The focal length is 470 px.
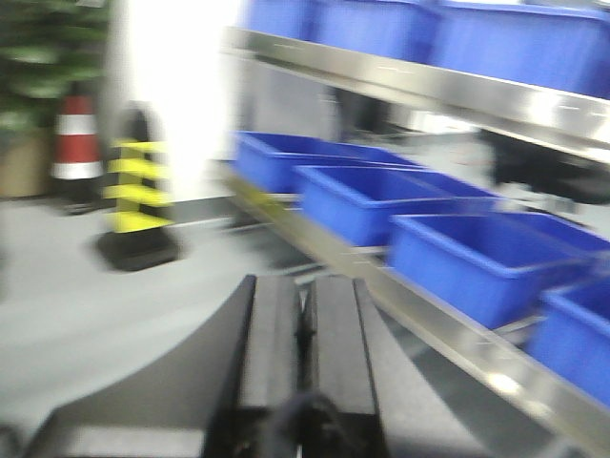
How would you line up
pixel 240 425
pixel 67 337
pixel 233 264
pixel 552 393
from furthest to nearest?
1. pixel 233 264
2. pixel 67 337
3. pixel 552 393
4. pixel 240 425

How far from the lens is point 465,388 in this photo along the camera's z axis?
57.52 inches

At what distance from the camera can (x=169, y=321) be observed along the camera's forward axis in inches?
61.58

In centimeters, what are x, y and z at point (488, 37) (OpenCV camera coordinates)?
(44.3, -38.6, 107.6)

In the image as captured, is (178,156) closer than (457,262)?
No

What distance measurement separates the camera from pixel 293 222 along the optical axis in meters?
1.61

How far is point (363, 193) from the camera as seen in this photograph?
1841 mm

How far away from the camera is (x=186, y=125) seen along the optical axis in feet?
6.98

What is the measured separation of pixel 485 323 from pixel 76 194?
1.77m

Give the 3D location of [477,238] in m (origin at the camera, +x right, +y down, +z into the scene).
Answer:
(0.620, 0.103, 1.594)

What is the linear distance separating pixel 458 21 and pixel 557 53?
24.9cm

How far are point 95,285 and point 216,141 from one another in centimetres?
83.2

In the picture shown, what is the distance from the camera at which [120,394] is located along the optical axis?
7.0 centimetres

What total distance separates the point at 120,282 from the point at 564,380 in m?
1.41

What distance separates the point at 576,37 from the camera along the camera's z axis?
94.1cm

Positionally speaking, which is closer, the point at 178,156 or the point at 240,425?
the point at 240,425

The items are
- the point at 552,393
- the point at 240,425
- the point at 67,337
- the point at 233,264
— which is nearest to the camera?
the point at 240,425

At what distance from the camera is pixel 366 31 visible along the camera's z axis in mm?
1320

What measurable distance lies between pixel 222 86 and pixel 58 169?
0.81m

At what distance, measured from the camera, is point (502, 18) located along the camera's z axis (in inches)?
41.34

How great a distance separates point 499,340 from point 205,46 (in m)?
1.57

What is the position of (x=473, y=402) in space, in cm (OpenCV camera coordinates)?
(53.8, 58.2, 141.6)
